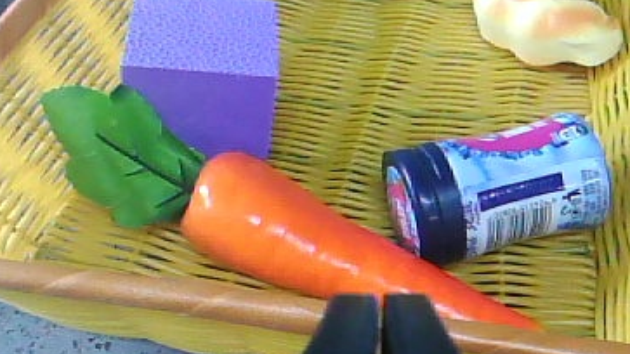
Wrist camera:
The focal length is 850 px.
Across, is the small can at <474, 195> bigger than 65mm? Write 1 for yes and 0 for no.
0
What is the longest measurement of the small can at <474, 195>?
86mm
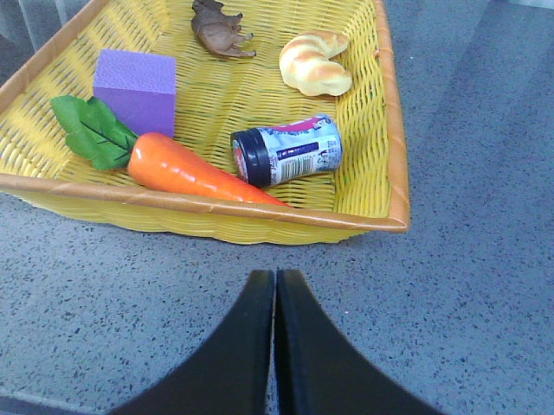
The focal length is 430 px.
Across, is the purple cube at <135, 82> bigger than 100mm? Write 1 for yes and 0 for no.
0
